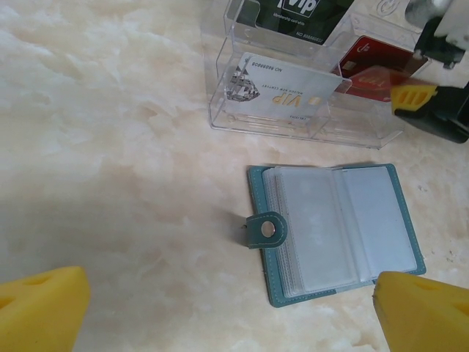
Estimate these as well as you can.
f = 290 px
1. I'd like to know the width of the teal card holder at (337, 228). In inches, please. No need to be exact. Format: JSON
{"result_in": 4}
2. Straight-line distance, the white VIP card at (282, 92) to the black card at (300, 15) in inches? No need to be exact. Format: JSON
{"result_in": 2}
